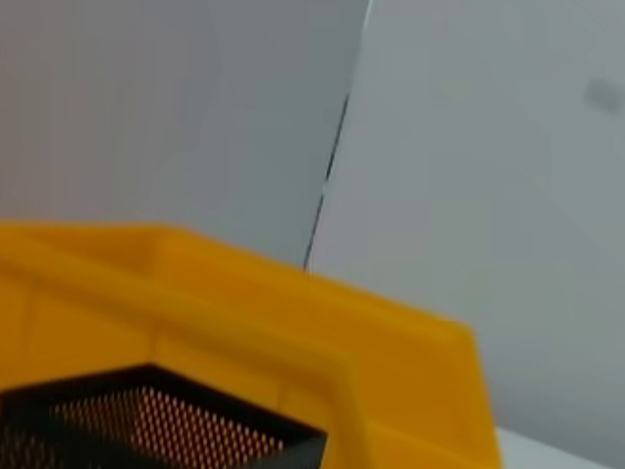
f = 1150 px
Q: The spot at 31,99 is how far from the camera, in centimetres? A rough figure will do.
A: Maybe 62 cm.
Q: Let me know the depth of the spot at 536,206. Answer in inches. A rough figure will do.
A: It's about 35 in away.
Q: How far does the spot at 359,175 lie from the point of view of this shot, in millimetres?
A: The spot at 359,175 sits about 942 mm away.
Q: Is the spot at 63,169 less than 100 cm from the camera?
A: yes
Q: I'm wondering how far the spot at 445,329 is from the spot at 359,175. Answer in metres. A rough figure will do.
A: Roughly 0.41 m in a straight line.
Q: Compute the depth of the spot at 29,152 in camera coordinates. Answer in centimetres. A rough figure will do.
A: That's 63 cm.
